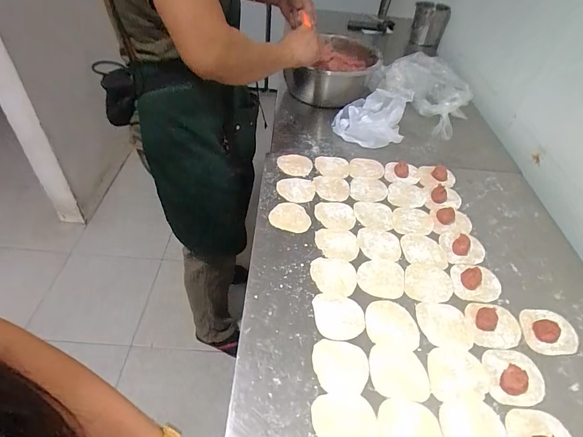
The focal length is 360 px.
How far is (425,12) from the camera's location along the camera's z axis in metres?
1.184

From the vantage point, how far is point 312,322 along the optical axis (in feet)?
1.745

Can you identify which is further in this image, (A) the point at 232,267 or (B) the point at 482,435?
(A) the point at 232,267

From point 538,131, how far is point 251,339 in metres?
0.768

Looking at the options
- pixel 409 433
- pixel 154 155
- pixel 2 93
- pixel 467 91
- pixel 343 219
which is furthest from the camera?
pixel 2 93

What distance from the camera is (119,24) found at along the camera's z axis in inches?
27.42

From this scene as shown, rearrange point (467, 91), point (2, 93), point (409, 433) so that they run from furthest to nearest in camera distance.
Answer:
1. point (2, 93)
2. point (467, 91)
3. point (409, 433)

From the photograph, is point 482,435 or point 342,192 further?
point 342,192

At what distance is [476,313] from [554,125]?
1.637ft

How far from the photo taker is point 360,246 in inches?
25.39

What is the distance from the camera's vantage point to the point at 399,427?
437mm

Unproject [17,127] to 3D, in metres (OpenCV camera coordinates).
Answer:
(-1.092, -0.361, 1.434)

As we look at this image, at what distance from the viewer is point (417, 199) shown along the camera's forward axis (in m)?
0.740

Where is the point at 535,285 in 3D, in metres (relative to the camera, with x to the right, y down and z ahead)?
(0.415, 0.115, 0.613)

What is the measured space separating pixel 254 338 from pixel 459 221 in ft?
1.486

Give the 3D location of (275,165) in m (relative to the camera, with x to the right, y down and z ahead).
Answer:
(-0.036, -0.116, 0.791)

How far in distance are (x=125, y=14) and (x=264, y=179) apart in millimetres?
400

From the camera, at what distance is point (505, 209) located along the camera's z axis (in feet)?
2.412

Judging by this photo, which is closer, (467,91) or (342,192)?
(342,192)

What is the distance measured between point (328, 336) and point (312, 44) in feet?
1.786

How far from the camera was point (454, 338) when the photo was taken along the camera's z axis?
531 mm

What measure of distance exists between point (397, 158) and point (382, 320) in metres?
0.416

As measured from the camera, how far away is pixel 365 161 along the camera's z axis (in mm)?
813
